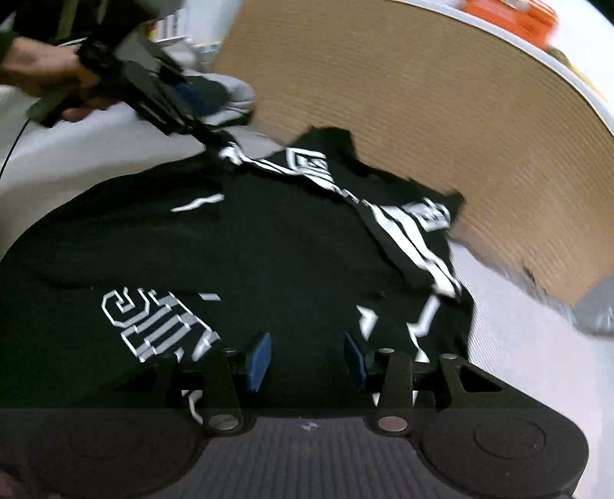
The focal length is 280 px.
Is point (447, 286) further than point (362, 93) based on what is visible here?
No

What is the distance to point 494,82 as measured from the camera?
0.304 metres

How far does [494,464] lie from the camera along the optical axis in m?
0.038

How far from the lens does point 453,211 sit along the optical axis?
1.177ft

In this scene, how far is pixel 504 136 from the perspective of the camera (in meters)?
0.329

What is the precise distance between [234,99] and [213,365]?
58.2cm

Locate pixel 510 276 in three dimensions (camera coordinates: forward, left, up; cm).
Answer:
(35.2, -30.8, -0.1)

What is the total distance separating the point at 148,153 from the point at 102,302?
0.992ft

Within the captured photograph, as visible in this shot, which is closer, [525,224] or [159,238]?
[159,238]

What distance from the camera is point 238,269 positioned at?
0.794 feet

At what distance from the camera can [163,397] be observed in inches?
2.50

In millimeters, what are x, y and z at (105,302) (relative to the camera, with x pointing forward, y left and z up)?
(187, 156, -21)

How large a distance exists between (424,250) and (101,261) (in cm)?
32.7

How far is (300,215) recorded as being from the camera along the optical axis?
311 millimetres

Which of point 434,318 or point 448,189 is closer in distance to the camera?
point 434,318

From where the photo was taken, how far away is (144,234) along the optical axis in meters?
0.241

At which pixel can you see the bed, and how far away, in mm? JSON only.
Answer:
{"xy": [517, 364], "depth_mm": 228}

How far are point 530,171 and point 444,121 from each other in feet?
0.528
